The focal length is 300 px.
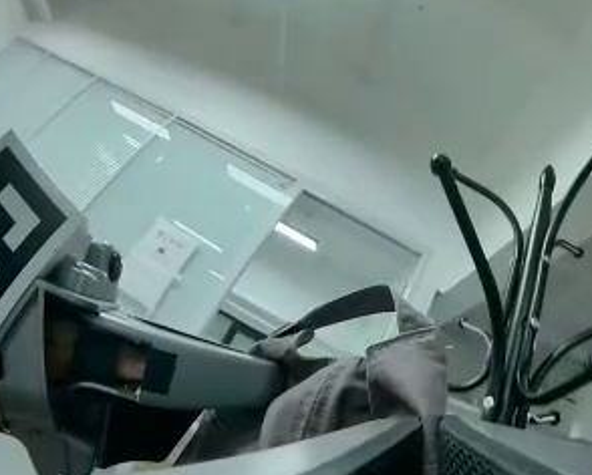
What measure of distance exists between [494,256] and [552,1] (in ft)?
5.391

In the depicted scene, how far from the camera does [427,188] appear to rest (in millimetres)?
2023

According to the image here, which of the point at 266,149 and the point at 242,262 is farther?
the point at 266,149

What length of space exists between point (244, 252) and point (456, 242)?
1.330 meters

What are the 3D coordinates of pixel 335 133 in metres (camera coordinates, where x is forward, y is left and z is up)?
(2.265, -0.258, 0.772)

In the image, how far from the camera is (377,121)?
91.09 inches

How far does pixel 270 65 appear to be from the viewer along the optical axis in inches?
100.29

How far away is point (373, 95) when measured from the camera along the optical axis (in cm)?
240.2

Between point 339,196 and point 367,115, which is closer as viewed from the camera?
point 339,196

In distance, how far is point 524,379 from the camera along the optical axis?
211 millimetres

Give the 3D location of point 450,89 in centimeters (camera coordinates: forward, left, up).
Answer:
(196.8, -104.6, 114.8)

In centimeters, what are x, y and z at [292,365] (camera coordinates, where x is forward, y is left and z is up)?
(16.7, 0.5, -7.0)

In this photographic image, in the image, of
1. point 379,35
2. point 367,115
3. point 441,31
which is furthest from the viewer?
point 367,115

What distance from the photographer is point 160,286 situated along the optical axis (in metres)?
1.776

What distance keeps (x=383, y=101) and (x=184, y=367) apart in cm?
264.5

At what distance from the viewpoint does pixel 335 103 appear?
2.450m

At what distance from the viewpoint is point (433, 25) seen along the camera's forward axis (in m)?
1.748

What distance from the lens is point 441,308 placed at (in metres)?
1.788

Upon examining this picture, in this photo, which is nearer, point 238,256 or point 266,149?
point 238,256

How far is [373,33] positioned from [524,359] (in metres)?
2.461

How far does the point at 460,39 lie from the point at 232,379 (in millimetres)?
2359

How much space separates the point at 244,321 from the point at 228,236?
11.333 ft

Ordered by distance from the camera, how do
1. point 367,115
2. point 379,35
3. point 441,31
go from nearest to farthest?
1. point 441,31
2. point 379,35
3. point 367,115
